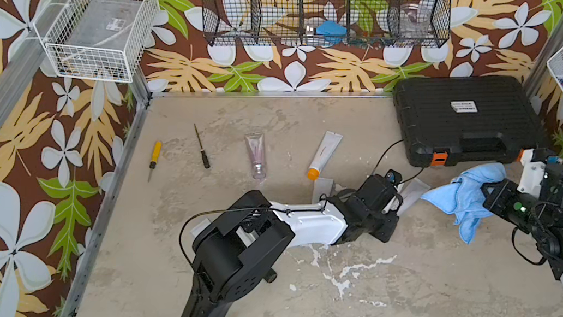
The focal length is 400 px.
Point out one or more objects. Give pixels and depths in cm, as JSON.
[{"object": "blue item in basket", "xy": [332, 31], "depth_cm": 96.3}, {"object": "yellow handle screwdriver", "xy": [157, 147], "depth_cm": 109.3}, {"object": "black plastic tool case", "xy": [450, 119], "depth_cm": 110.2}, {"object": "black wire basket", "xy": [267, 2], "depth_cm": 100.5}]
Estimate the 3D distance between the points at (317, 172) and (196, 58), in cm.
49.8
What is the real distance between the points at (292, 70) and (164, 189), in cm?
49.4
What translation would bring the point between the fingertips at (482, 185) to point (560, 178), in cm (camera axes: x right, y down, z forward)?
2.9, -3.6, -21.2
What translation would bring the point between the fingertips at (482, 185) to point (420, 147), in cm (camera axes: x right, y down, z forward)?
-7.5, -7.1, 19.6
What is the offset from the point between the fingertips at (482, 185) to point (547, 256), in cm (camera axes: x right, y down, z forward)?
-0.9, 7.2, -24.4
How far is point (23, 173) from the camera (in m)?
0.756
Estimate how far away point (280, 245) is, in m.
0.519
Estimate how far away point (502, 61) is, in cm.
118.6
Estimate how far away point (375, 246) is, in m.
0.929
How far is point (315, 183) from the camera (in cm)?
103.0
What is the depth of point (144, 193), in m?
1.029
